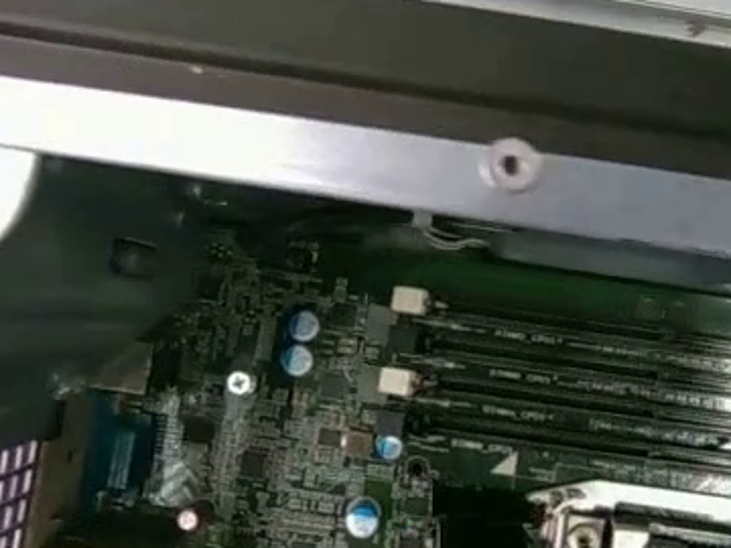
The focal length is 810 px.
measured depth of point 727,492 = 0.213 m.
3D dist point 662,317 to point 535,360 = 0.037 m.
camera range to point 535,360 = 0.218 m.
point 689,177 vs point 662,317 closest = Point 689,177.
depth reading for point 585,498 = 0.215 m.
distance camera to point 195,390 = 0.224 m.
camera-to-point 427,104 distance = 0.071 m.
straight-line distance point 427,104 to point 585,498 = 0.171 m.
